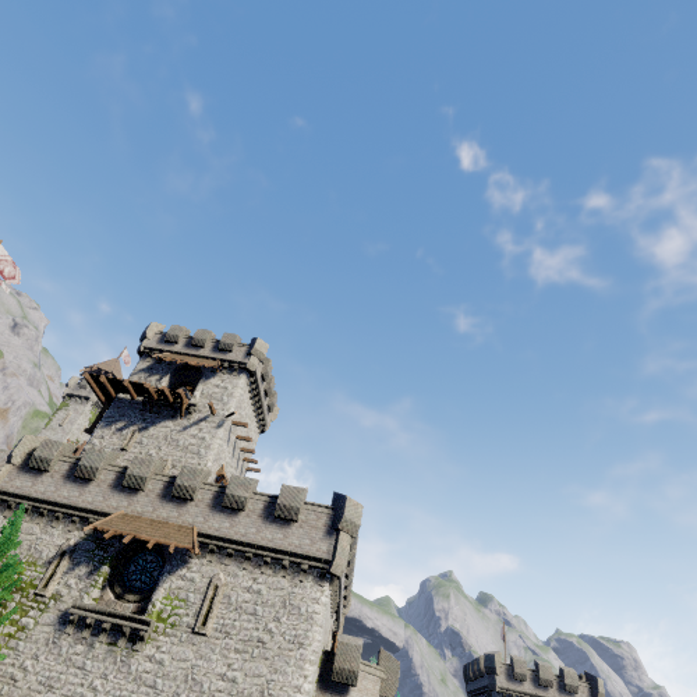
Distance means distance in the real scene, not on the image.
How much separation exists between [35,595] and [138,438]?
13338mm

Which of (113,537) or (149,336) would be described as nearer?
(113,537)

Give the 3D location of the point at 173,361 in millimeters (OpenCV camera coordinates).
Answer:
(-15570, 1339, 38754)

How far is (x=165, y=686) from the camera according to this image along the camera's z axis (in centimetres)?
1915

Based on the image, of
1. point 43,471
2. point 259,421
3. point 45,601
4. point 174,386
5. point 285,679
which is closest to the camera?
point 285,679

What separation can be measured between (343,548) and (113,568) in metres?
12.2

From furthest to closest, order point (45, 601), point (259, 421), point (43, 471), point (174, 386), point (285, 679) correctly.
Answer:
1. point (259, 421)
2. point (174, 386)
3. point (43, 471)
4. point (45, 601)
5. point (285, 679)

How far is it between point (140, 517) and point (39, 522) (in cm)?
563

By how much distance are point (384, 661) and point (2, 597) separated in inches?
776

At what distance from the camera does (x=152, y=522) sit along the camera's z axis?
23.5 m

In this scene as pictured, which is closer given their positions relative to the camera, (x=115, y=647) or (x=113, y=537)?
(x=115, y=647)

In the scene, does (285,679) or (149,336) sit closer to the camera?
(285,679)

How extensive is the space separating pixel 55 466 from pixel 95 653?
10.8m

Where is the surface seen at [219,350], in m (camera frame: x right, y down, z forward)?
(-11.56, 0.36, 39.10)

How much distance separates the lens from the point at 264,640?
20484 mm

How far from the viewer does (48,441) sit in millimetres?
26133

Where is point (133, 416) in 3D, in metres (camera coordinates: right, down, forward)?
(-17.34, 5.55, 34.84)

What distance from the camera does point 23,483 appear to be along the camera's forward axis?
24842 millimetres

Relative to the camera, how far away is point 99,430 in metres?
33.9

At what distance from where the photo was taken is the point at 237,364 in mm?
38219

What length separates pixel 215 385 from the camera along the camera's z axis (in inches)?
1462

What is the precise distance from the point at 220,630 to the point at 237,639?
915 mm

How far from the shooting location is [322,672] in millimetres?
23165
